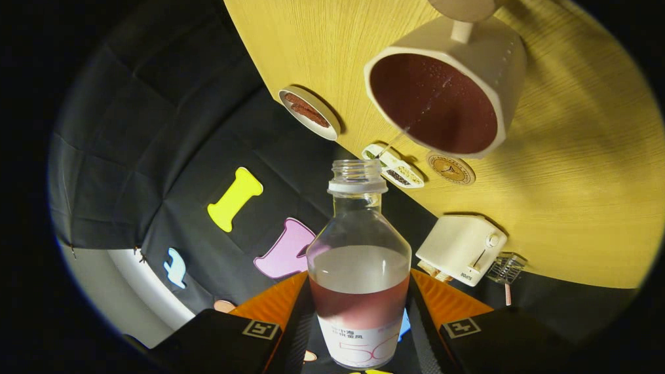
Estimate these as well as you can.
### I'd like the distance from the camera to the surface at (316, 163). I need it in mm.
771mm, roughly.

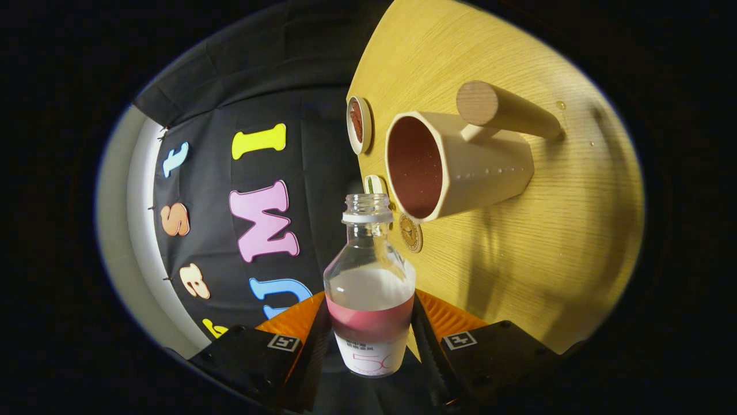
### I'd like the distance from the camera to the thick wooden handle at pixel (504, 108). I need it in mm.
55mm, roughly.

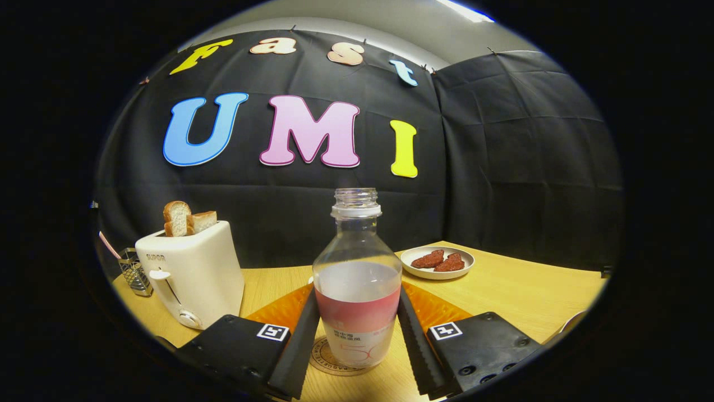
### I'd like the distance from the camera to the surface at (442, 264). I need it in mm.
392mm, roughly.

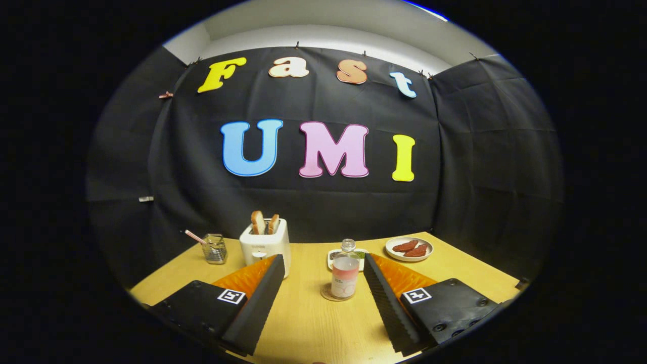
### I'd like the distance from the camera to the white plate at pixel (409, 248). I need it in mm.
549mm, roughly.

